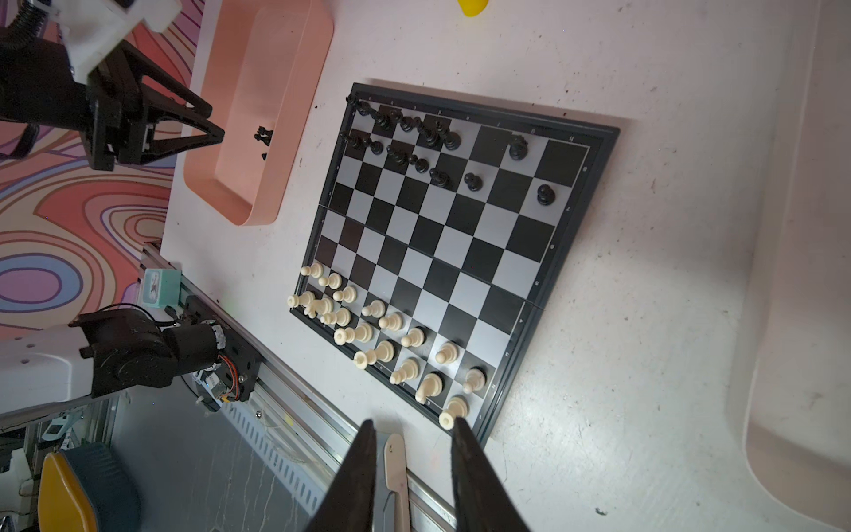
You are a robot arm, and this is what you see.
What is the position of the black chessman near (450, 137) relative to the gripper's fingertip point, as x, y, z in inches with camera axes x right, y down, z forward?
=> [1.3, -5.9, 6.0]
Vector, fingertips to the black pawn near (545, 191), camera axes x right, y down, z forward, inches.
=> [3.8, -3.9, 4.7]
